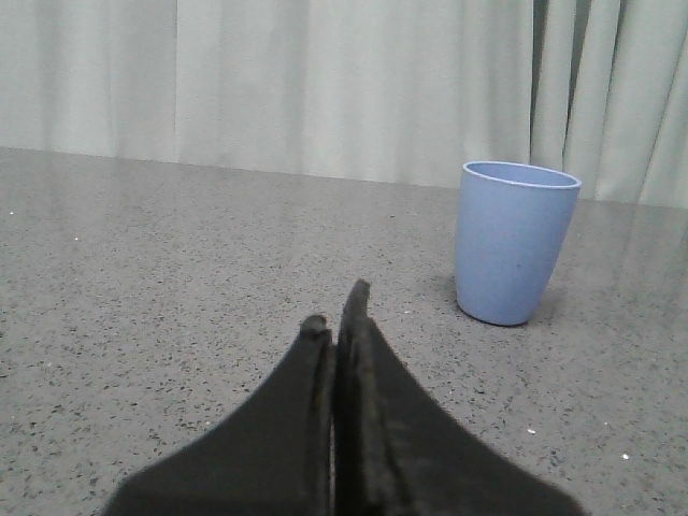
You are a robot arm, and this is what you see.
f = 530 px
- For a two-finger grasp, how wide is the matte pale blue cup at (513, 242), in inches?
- 2.7 inches
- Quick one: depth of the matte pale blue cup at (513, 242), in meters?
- 0.343 meters
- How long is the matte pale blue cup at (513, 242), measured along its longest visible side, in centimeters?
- 12.2 centimeters
